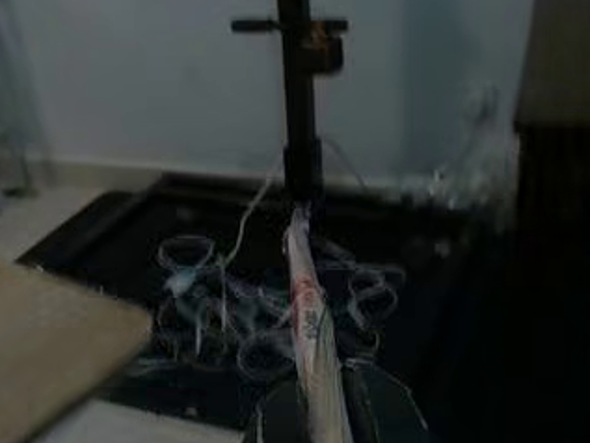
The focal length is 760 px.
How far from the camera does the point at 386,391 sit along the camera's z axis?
0.090m

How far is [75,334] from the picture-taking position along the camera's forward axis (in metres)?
0.411

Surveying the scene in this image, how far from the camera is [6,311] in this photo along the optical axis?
17.33 inches

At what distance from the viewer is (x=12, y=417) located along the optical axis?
13.88 inches

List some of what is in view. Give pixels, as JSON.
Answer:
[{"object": "long thin red-and-white wrapper", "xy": [311, 339]}]

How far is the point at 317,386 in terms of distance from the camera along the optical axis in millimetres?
87

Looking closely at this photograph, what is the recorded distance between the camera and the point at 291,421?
3.28 inches

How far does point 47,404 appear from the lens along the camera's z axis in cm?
35.8
